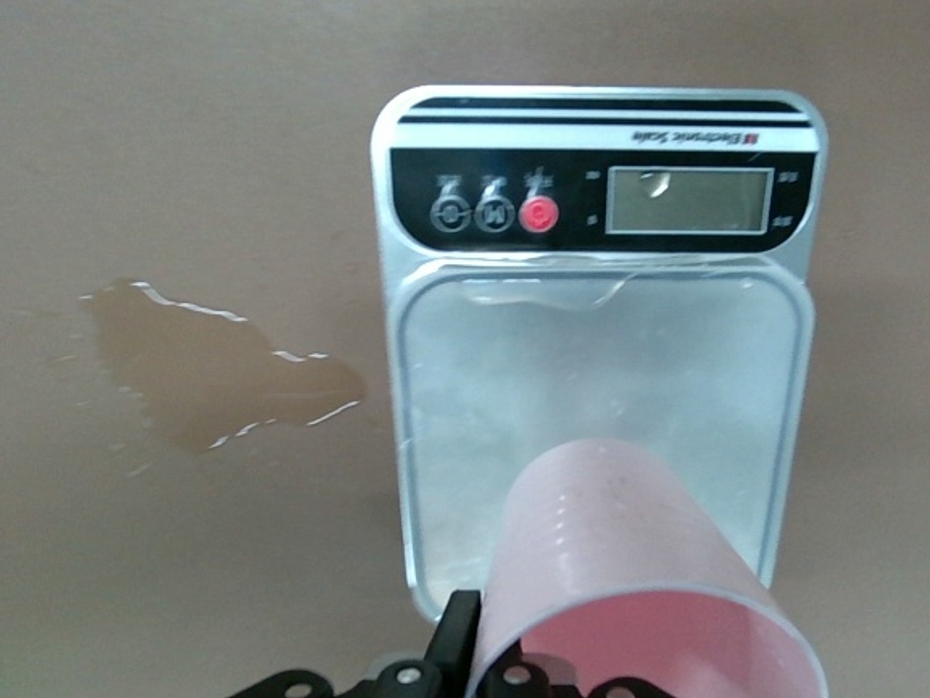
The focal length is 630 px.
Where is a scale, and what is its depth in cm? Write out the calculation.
Position in the image: (597, 249)
Edge pixels: (390, 353), (808, 353)
Apparent size = 808 - 390 = 418 px
True size ≈ 14.3 cm
Depth = focal length * true size / apparent size = 630 * 14.3 / 418 = 21.6 cm
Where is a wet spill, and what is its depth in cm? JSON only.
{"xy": [205, 371], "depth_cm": 24.6}
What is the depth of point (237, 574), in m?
0.283
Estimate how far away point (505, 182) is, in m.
0.201
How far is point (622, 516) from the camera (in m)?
0.157
